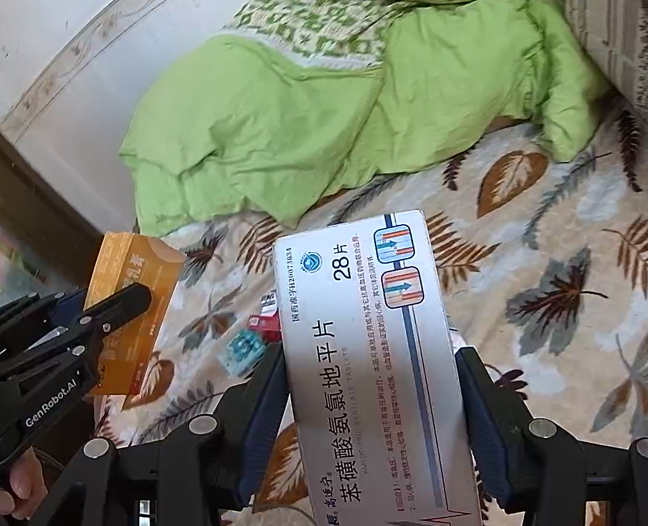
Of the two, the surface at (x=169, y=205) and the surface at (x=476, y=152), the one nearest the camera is the surface at (x=476, y=152).
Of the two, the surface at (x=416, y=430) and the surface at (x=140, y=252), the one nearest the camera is the surface at (x=416, y=430).
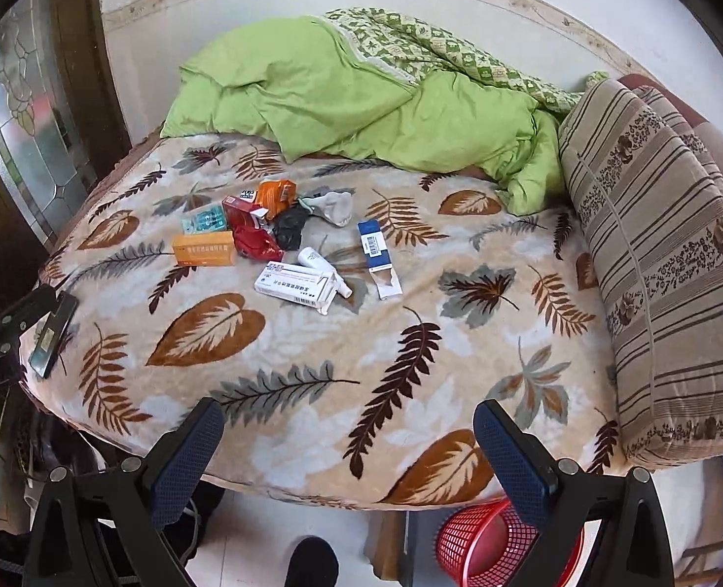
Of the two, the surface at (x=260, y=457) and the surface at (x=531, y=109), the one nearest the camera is the surface at (x=260, y=457).
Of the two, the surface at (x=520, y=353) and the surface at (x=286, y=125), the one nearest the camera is the surface at (x=520, y=353).
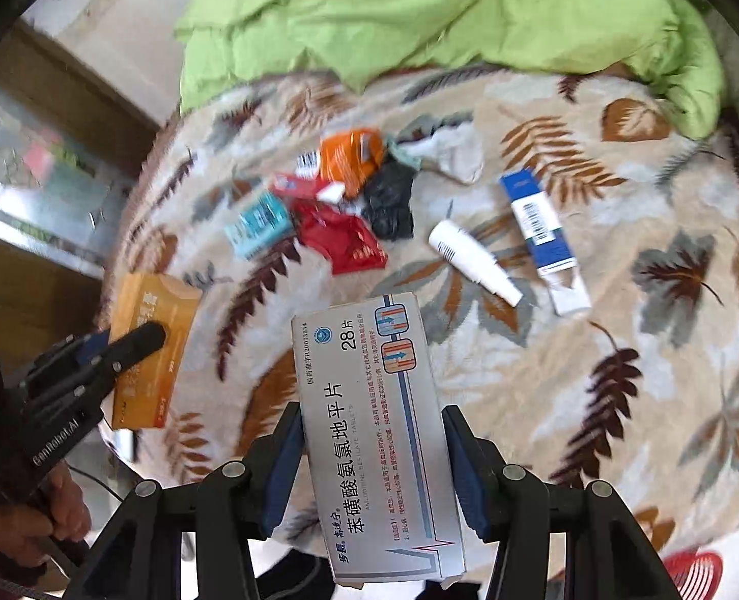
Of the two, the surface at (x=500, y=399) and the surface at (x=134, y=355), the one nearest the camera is the surface at (x=134, y=355).
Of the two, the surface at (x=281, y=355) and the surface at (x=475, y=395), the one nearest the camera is the surface at (x=475, y=395).
